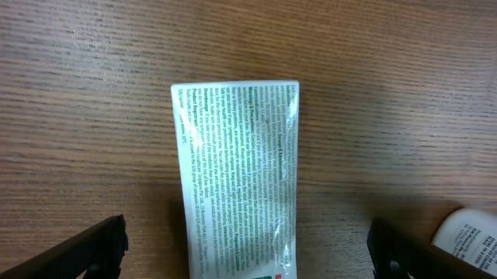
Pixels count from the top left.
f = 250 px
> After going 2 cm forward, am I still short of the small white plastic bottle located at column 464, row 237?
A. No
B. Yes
B
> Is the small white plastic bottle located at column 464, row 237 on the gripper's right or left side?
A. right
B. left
A
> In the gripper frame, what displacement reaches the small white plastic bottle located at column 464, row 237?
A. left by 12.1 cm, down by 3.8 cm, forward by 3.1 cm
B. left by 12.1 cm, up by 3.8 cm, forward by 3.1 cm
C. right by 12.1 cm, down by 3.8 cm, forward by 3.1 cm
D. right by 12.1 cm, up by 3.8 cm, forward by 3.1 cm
C
